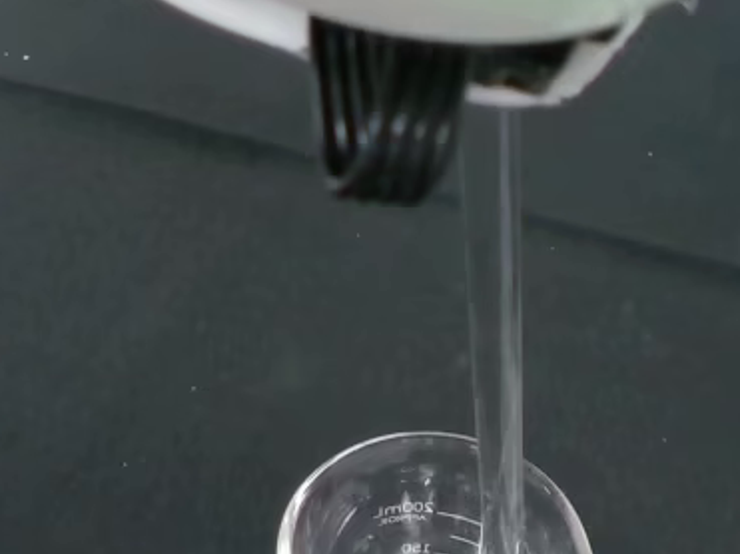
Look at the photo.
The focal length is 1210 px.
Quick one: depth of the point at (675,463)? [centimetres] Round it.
About 41 centimetres
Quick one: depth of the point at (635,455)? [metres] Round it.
About 0.41 metres
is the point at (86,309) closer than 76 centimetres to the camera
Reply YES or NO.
YES
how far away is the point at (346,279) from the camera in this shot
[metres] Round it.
About 0.48 metres
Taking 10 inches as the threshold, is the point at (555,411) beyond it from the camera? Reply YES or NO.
YES
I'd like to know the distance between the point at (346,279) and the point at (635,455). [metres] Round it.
About 0.13 metres
